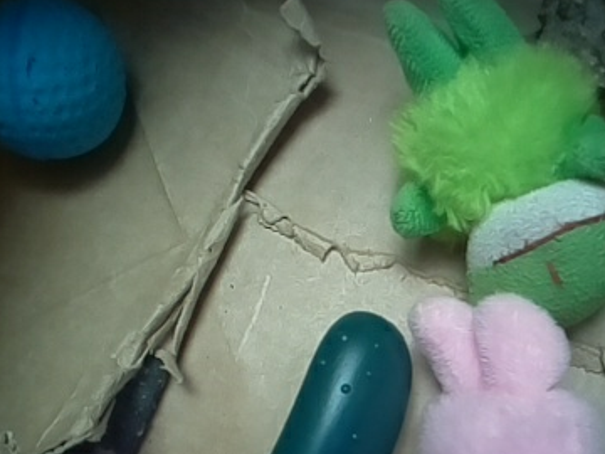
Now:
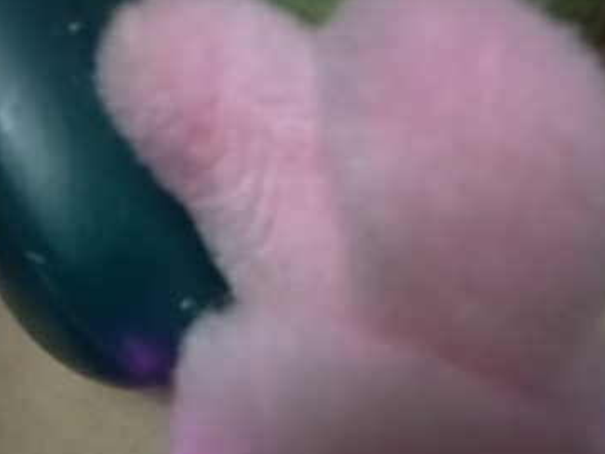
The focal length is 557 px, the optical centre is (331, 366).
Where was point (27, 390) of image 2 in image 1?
hidden
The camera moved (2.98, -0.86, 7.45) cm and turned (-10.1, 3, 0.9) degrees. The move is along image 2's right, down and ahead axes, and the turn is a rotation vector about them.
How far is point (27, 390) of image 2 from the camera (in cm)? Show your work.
Same point in image 1: hidden, so can't triangulate
Depth by eye ≈ 6.7 cm
